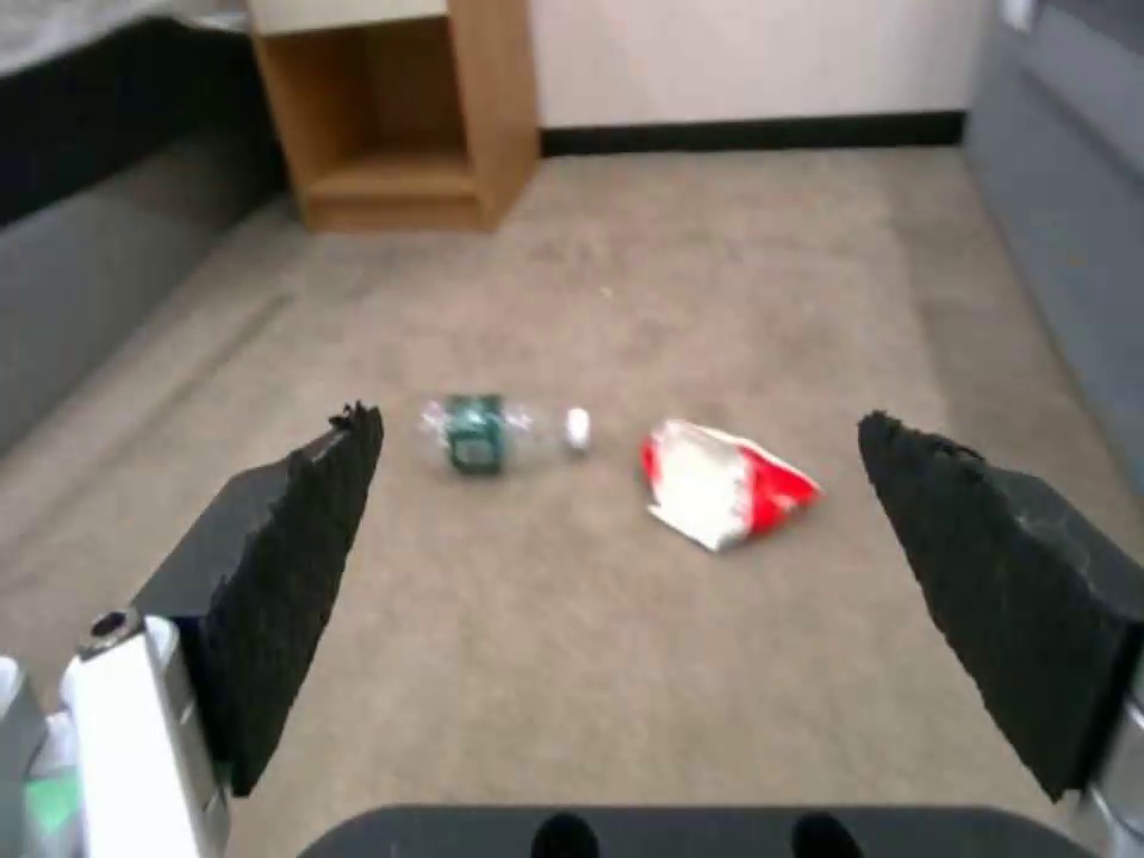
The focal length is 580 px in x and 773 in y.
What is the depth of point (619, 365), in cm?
74.0
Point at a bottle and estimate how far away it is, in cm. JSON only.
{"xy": [495, 433], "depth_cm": 59.7}
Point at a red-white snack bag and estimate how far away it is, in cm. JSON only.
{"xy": [721, 490], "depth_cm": 52.3}
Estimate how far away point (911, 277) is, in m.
0.797
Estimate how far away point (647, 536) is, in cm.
54.7
